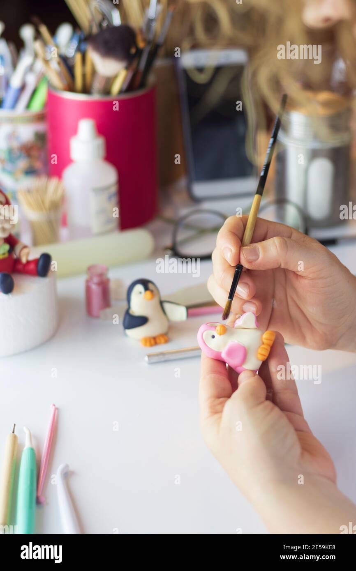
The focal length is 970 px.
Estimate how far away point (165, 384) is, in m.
0.768
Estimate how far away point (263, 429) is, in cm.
65.3
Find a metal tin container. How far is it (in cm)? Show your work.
Pixel: (315, 163)
Opposite edges: (315, 115), (315, 226)
Apparent size = 226 − 115 = 111 px
Physical size ≈ 10.8 cm
Depth = focal length × physical size ÷ apparent size = 970 × 10.8 ÷ 111 = 94.4 cm
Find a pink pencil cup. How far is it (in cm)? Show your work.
Pixel: (121, 143)
Opposite edges: (52, 88), (156, 208)
Apparent size = √((156 − 52)² + (208 − 88)²) = 159 px
Physical size ≈ 15.3 cm
Depth = focal length × physical size ÷ apparent size = 970 × 15.3 ÷ 159 = 93.3 cm
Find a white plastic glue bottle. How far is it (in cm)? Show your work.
Pixel: (90, 185)
Opposite edges: (86, 118), (92, 234)
Apparent size = √((92 − 86)² + (234 − 118)²) = 116 px
Physical size ≈ 10.7 cm
Depth = focal length × physical size ÷ apparent size = 970 × 10.7 ÷ 116 = 89.5 cm
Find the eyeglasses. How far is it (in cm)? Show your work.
Pixel: (211, 222)
Opposite edges: (172, 240), (301, 209)
Apparent size = √((301 − 172)² + (240 − 209)²) = 133 px
Physical size ≈ 13.2 cm
Depth = focal length × physical size ÷ apparent size = 970 × 13.2 ÷ 133 = 96.3 cm
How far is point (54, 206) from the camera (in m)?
0.904
